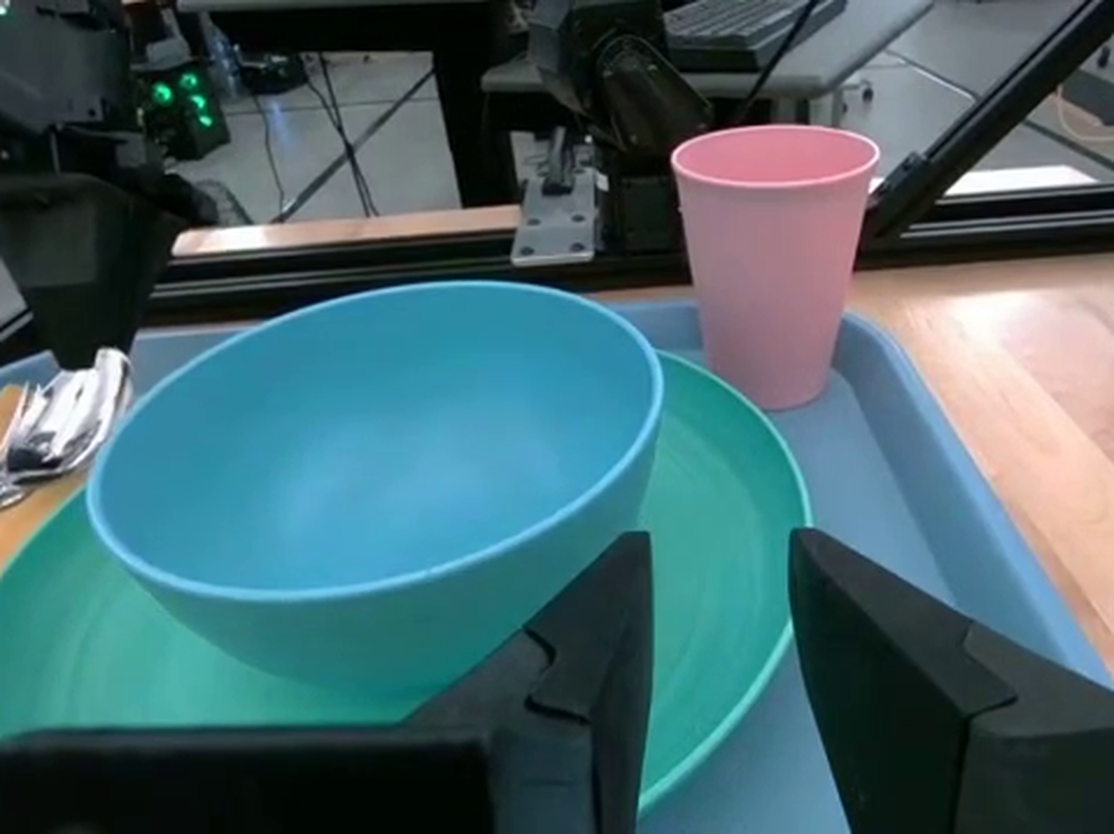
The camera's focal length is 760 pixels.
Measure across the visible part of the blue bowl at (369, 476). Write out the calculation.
Real size: about 14.3 cm
Edge pixels: (196, 630), (576, 296)
Size in pixels = sqrt((576 - 196)^2 + (630 - 296)^2) = 506 px
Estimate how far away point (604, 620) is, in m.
0.08
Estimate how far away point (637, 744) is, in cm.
8.6
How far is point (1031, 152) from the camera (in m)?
3.04
